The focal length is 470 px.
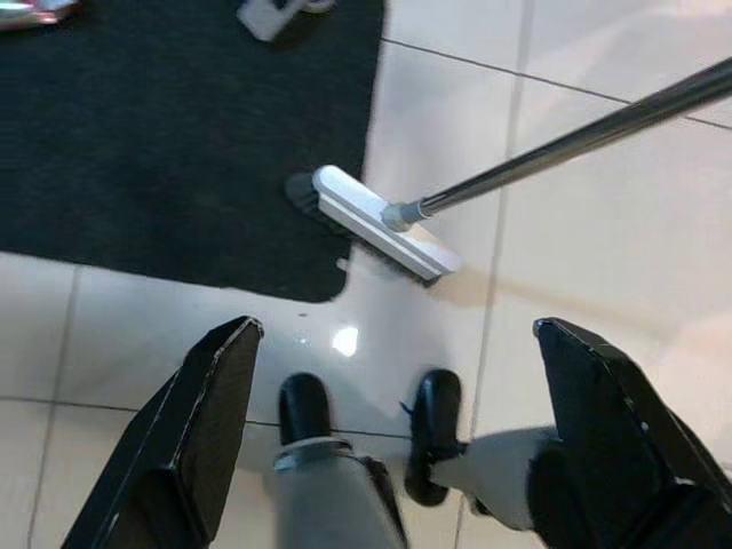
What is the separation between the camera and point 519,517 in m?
0.409

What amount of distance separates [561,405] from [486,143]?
2.327 feet

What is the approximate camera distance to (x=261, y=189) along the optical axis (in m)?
0.659

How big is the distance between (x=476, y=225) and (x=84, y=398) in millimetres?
611

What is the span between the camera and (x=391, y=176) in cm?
70.4

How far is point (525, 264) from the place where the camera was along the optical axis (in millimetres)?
754

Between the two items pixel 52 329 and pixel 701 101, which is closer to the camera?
pixel 701 101

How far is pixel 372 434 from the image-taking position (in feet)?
2.302

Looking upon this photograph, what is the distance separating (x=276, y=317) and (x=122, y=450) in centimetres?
61.2

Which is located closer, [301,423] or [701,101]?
[701,101]

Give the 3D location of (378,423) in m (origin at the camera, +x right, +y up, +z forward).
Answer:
(0.015, -0.221, 0.703)

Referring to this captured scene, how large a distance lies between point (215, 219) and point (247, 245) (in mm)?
56

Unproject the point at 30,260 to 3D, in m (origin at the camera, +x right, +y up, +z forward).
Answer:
(-0.443, 0.022, 0.612)

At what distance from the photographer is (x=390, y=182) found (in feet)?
2.307

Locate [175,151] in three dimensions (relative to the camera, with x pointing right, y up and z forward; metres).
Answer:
(-0.263, 0.171, 0.639)

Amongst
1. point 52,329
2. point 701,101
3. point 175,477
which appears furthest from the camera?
point 52,329

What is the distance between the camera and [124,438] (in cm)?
7.0

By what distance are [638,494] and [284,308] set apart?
623mm

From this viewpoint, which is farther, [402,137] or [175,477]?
[402,137]

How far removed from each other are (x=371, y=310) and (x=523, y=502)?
0.359m

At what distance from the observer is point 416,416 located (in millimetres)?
701

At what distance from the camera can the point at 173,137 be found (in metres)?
0.639

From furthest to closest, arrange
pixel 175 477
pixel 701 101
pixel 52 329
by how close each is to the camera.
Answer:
pixel 52 329 > pixel 701 101 > pixel 175 477
